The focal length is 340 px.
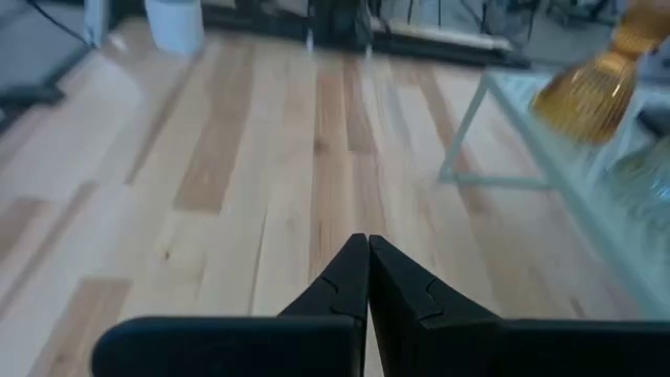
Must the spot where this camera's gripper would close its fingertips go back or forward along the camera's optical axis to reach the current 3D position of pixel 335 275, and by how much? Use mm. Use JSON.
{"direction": "back", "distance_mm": 34}

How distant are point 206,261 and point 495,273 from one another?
0.871 ft

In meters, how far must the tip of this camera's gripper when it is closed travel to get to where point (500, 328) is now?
0.074

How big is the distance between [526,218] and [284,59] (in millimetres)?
416

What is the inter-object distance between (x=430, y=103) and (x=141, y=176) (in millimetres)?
409

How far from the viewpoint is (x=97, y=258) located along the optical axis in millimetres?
272

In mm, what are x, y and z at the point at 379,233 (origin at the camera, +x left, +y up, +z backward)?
(-44, -41, -338)

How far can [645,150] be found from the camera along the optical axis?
0.214 metres

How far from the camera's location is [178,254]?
0.936 ft

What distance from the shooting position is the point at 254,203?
1.104 feet

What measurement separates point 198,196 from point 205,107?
149 millimetres

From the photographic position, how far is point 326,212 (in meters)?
0.344

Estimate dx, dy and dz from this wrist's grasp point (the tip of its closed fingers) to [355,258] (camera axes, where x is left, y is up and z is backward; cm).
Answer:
(0.6, 0.2, 2.4)

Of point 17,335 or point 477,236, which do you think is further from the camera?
point 477,236

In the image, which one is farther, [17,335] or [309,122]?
[309,122]

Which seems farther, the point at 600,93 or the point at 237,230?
the point at 237,230

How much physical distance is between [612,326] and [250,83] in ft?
1.639

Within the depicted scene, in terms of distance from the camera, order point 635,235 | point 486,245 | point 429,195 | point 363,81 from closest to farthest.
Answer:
point 635,235
point 486,245
point 429,195
point 363,81

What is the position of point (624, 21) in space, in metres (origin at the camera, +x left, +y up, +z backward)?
(-0.199, 0.116, -0.233)

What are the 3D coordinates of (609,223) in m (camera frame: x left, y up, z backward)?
(-0.162, -0.019, -0.200)

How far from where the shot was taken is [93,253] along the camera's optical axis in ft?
0.895

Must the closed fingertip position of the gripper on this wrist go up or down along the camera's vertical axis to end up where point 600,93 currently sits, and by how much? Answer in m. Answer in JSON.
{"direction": "up", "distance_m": 0.090}

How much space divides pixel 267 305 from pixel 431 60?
1.795 ft

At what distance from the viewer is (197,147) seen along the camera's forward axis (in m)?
0.378

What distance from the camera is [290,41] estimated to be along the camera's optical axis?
0.593 meters

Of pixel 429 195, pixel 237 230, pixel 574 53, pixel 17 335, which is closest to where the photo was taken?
pixel 17 335

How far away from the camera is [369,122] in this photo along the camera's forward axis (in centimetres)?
46.6
